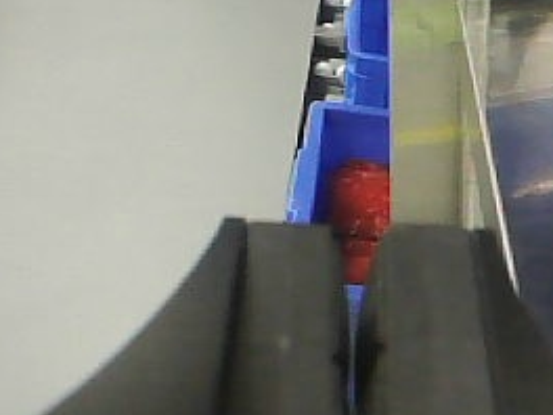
### Pixel (200, 185) or pixel (424, 363): which one is nearer the camera? Answer in a sentence.
From the camera's viewpoint, the closer of pixel (200, 185) and pixel (424, 363) is pixel (424, 363).

### How far is pixel (200, 185) to pixel (531, 223) in feet? No need to be exact. Answer in a sentence.
In the real scene, pixel (200, 185) and pixel (531, 223) are separated by 4 feet, point to point.

### Estimate the true distance between pixel (63, 246) and pixel (424, 363). Use feet. No need to be exact. Answer in a sentence.
The segment joining pixel (63, 246) and pixel (424, 363) has a length of 5 feet.

### What's the length of the vector from pixel (65, 242) to pixel (153, 36) in feet? No need to be exact. Answer in a sentence.
The direct distance between pixel (65, 242) and pixel (153, 36) works out to 3 feet.

